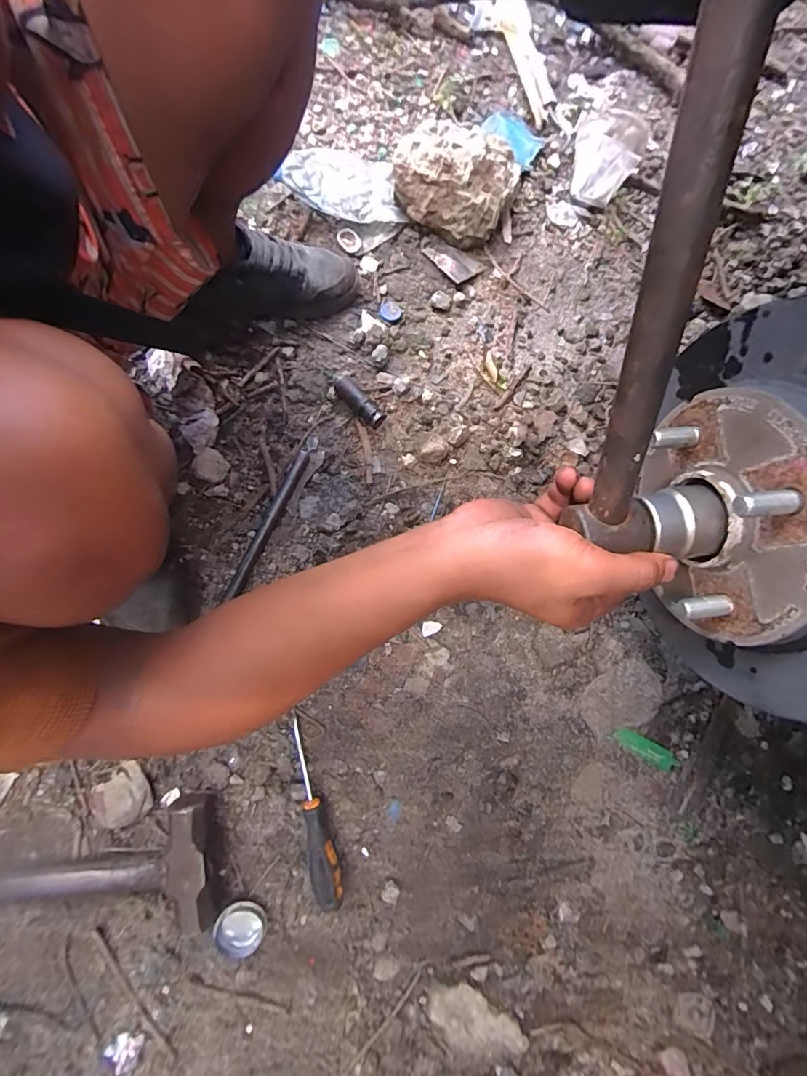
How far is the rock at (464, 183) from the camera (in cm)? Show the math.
Edges: (398, 143), (508, 207)
Real size across the line of sight ~ 18.5 cm
Apparent size = sqrt((508 - 398)**2 + (207 - 143)**2) = 127 px
Focal length ~ 440 px
Depth = focal length * real size / apparent size = 440 * 18.5 / 127 = 64.1 cm
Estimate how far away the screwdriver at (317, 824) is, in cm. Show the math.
Edges: (297, 715), (325, 911)
Real size across the line of sight ~ 22.6 cm
Apparent size = sqrt((325 - 297)**2 + (911 - 715)**2) = 198 px
Depth = focal length * real size / apparent size = 440 * 22.6 / 198 = 50.2 cm
